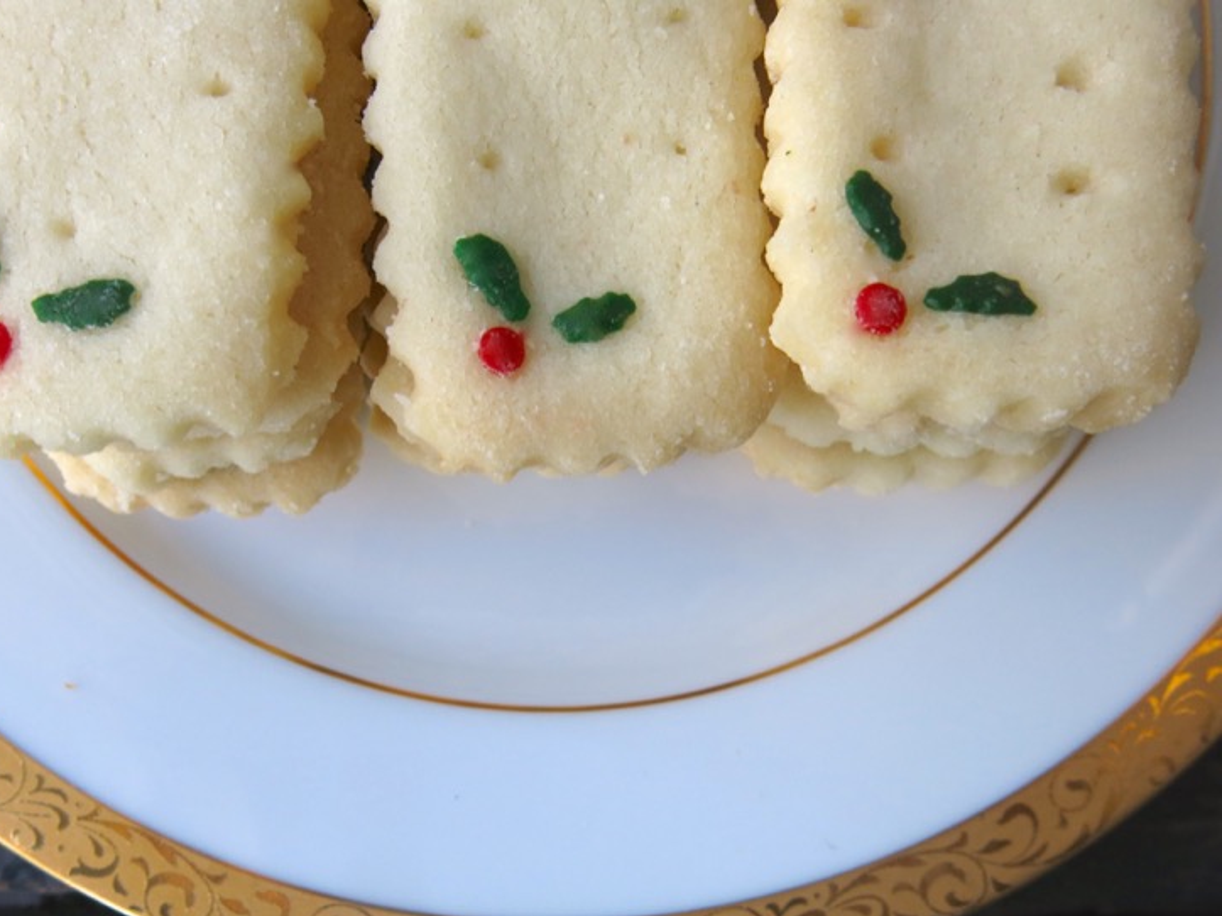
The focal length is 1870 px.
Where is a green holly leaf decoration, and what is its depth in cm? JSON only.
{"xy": [982, 296], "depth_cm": 19.7}
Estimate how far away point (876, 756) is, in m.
0.233
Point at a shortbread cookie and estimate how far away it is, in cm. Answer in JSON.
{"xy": [888, 467], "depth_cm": 23.2}
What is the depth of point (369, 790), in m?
0.234
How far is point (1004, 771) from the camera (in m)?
0.231
